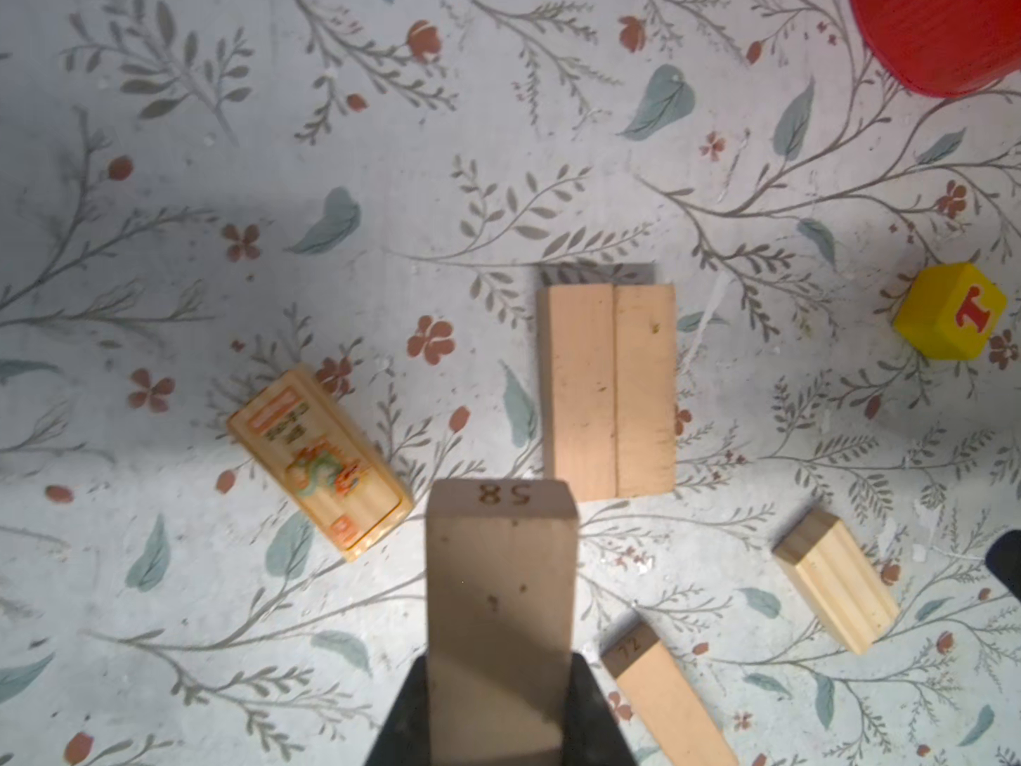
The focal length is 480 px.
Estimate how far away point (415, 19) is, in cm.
15.9
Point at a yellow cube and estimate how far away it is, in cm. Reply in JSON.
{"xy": [953, 308], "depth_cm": 19.8}
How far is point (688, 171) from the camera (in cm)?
18.7
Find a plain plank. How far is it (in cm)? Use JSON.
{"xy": [503, 527], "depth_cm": 7.4}
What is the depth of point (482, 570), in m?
0.075
